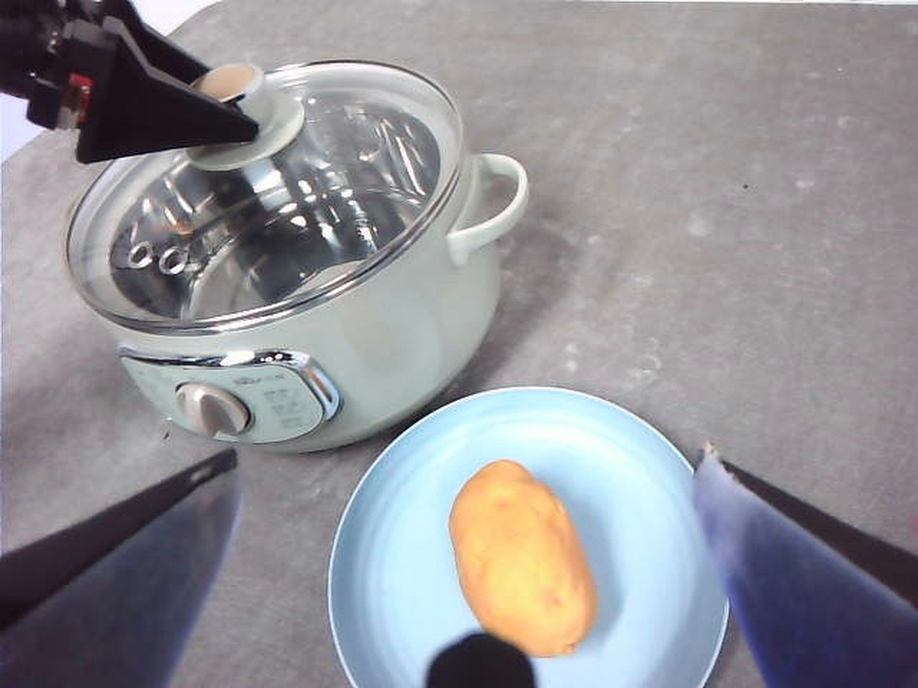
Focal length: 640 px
Looking at the picture, what's the actual width of the potato? Use cm. Digits only.
5.9

Depth reading at the light-blue plate? Use cm. Digits only.
36.3

Need depth of the potato from the camera. Use cm. Digits only.
28.6

Measure how far the potato at <527, 584> and the light-blue plate at <620, 479> are from each other. Use cm. Digits only.
10.2

